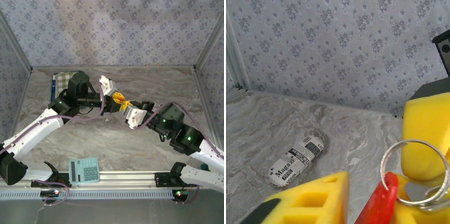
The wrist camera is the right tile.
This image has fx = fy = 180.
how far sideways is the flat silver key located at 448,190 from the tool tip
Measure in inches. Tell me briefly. Maybe 1.2 in to the right.
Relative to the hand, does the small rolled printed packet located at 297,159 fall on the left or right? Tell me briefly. Left, that's it.
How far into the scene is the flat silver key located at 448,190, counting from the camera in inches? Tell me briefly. Approximately 2.7 in.
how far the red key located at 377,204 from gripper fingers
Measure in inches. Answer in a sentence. It measures 1.2 in.
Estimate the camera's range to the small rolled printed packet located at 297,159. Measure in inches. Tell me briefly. Maybe 17.9 in.
